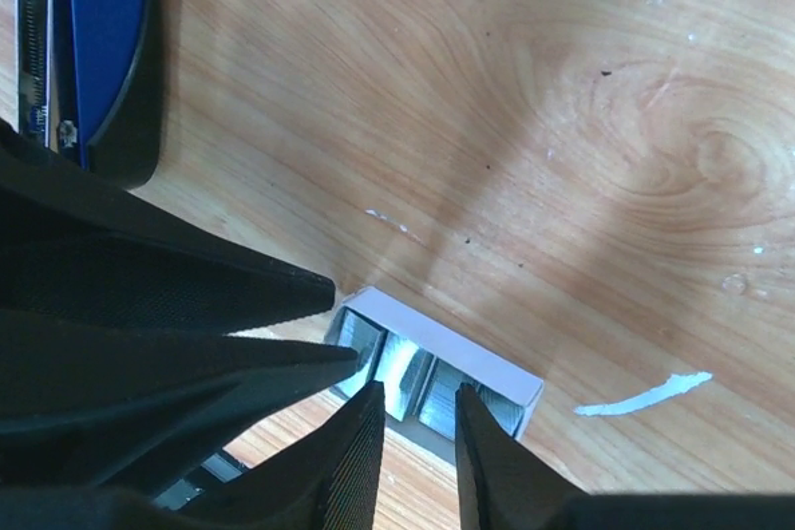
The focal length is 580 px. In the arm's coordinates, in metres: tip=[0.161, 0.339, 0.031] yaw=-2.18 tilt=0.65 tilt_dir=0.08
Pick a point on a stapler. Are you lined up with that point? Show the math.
Stapler: at (90, 40)
Going straight down, the gripper lands at: (425, 386)
Offset right in the image ≈ -0.085 m
Offset up in the image ≈ 0.085 m
Image right, in the arm's axes = (cos(yaw), sin(yaw)) = (cos(-2.18), sin(-2.18)) = (-0.572, -0.820)
Image up, in the arm's axes = (-sin(yaw), cos(yaw)) = (0.820, -0.572)
Move = offset right × image right + offset up × image up = -0.085 × (-0.572, -0.820) + 0.085 × (0.820, -0.572) = (0.118, 0.021) m
New position = tip + move = (0.161, 0.339) + (0.118, 0.021) = (0.279, 0.360) m
Distance to move = √(0.118² + 0.021²) = 0.120 m
Lined up (within 0.02 m)? 0.120 ≥ 0.02, so no
